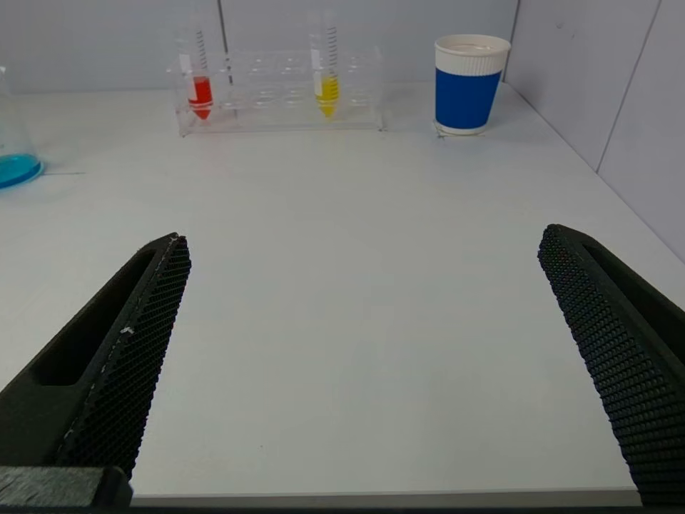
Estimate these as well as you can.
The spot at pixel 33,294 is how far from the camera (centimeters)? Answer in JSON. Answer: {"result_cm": 32}
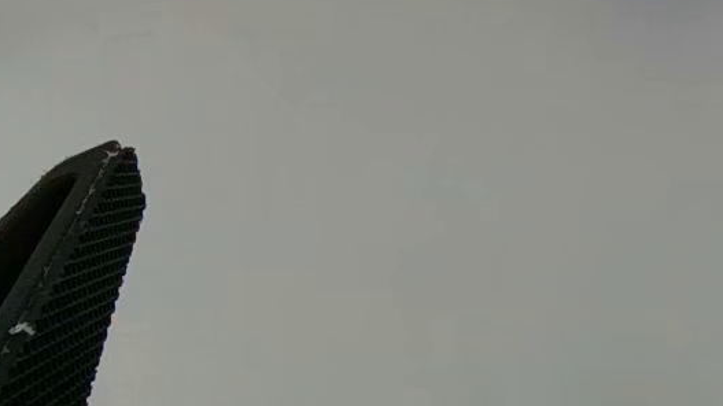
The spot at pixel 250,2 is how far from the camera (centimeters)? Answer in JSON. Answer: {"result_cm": 49}
